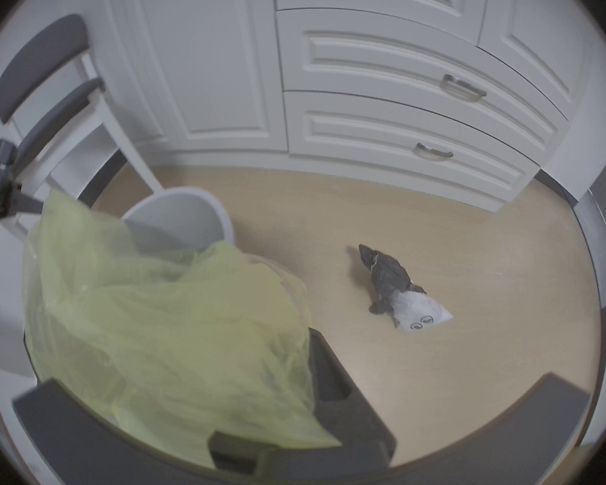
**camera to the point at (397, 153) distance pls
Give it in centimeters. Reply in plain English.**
42.4 cm or so.

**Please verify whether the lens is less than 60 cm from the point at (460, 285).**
yep

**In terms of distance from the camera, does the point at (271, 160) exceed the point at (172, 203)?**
yep

